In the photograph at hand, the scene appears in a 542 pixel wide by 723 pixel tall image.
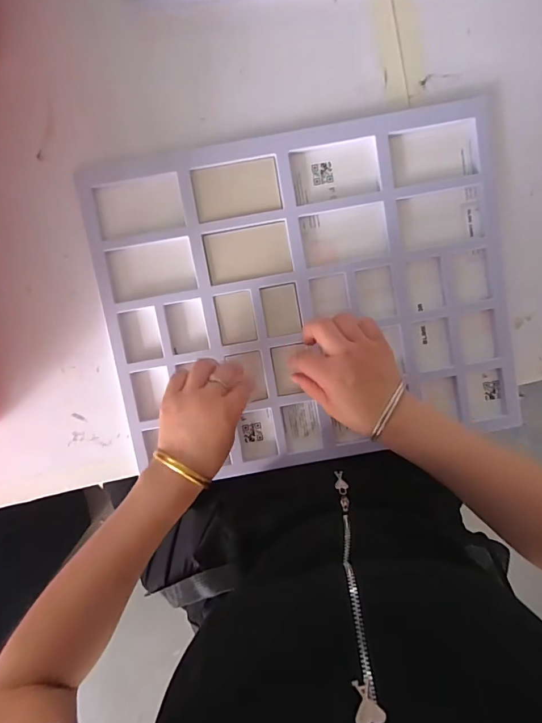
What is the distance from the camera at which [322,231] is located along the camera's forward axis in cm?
46.4

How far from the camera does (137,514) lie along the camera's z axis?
1.235 ft

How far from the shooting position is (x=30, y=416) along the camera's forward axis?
475mm

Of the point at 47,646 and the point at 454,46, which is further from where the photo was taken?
the point at 454,46

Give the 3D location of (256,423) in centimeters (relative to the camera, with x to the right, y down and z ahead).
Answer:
(-1.7, 7.1, 48.5)

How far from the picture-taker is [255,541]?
41.9 centimetres

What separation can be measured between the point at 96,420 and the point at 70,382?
0.166 feet

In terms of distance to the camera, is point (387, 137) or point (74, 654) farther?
point (387, 137)

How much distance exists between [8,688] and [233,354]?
0.34 m

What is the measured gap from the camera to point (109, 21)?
1.397 ft

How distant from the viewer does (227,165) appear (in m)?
0.45

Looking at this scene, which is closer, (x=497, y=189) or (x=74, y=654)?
(x=74, y=654)

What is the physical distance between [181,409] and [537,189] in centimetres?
44.1

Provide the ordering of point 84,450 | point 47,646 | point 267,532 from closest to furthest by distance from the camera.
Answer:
point 47,646, point 267,532, point 84,450

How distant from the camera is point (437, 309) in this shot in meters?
0.47

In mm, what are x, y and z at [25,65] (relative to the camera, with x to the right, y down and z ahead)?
(-242, -291, 421)

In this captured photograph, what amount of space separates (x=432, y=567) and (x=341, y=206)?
0.35 m

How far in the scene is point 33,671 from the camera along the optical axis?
1.067ft

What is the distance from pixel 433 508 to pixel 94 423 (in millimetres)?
398

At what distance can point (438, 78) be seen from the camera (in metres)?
0.45

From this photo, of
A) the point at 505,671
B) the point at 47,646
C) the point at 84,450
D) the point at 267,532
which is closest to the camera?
the point at 505,671

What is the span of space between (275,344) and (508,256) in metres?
0.27

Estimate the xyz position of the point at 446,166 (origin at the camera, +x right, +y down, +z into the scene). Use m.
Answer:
(0.186, -0.206, 0.460)
